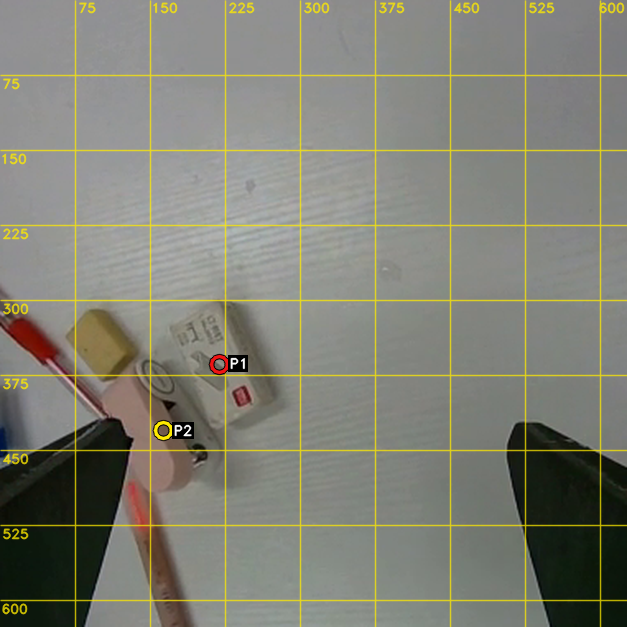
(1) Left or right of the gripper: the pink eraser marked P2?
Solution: Left.
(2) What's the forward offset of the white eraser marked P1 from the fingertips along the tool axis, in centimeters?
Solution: 11 cm.
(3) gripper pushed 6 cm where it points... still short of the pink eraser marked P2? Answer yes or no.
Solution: Yes.
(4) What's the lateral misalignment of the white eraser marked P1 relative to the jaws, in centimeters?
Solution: 5 cm to the left.
